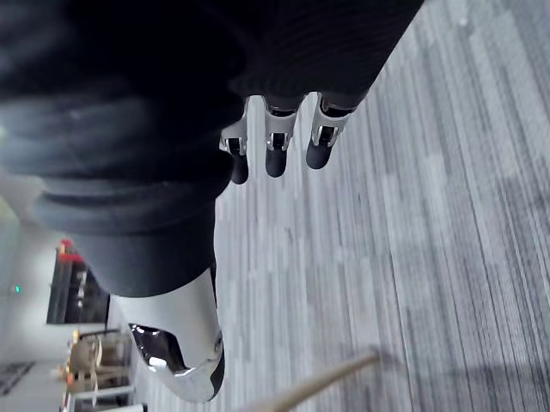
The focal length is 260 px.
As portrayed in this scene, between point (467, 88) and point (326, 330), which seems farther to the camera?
point (326, 330)

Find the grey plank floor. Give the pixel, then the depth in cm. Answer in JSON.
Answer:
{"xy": [413, 215], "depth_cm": 63.0}

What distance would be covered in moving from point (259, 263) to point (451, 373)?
830 mm

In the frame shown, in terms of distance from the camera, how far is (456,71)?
0.58m

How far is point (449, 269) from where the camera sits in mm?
549

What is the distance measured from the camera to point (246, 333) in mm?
1270

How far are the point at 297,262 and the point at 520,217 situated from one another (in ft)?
2.13

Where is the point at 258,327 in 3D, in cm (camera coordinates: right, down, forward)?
(-4.4, 50.9, 117.9)

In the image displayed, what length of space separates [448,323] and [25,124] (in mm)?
692

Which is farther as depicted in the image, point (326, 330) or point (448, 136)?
point (326, 330)

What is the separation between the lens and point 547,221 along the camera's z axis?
429 mm

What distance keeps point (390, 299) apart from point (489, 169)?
0.36 m

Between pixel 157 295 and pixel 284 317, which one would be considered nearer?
pixel 157 295

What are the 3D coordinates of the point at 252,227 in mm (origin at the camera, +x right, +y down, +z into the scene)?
(-81, 63, 1339)

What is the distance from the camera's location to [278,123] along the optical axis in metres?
0.15

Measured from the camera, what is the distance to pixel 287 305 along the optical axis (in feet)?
3.34

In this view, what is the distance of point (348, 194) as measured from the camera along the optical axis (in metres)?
0.81

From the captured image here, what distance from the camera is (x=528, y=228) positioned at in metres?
0.45
